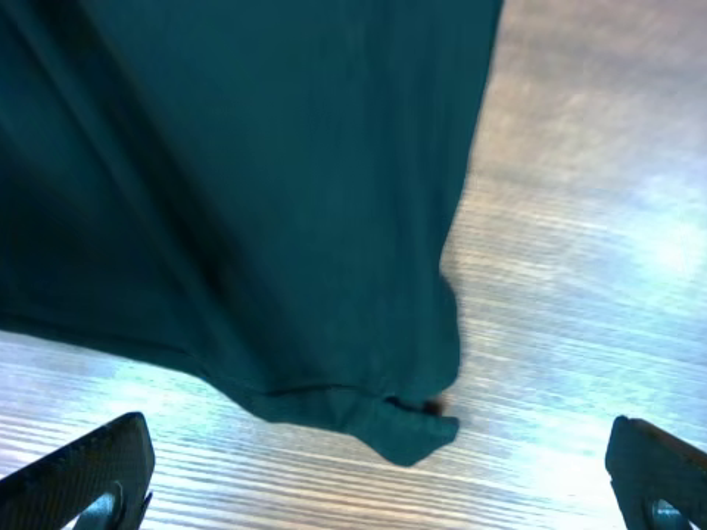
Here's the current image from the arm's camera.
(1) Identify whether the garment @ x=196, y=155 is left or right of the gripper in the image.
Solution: left
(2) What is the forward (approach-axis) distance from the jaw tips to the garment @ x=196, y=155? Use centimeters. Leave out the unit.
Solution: 16.1
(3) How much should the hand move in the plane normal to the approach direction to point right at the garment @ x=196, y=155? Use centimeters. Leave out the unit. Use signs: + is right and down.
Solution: (-9.6, -2.3)
